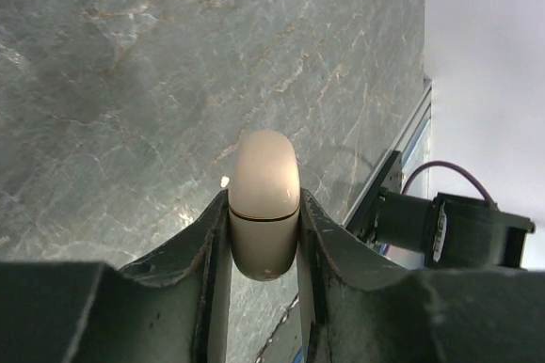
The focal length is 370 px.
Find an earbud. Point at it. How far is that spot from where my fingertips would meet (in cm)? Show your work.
Where the fingertips would meet: at (265, 198), depth ≈ 14.9 cm
Earbud: at (265, 181), depth ≈ 11.5 cm
Ahead = object depth - fingertip depth = 11.5 - 14.9 = -3.4 cm
Right of the fingertips ≈ 0.0 cm
Down from the fingertips ≈ -1.0 cm
Straight-line distance = √(ahead² + right² + down²) = √((-3.4)² + 0.0² + (-1.0)²) = 3.5 cm
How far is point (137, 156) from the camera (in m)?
0.161
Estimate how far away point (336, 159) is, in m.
0.344
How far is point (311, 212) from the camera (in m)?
0.118
